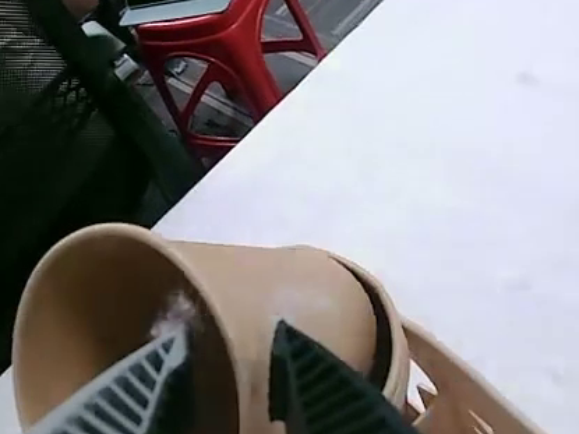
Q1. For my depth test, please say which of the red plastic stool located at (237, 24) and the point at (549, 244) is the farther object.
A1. red plastic stool located at (237, 24)

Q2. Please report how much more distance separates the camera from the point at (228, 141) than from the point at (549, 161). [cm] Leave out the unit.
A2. 103.7

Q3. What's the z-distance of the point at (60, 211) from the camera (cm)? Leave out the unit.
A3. 78.2

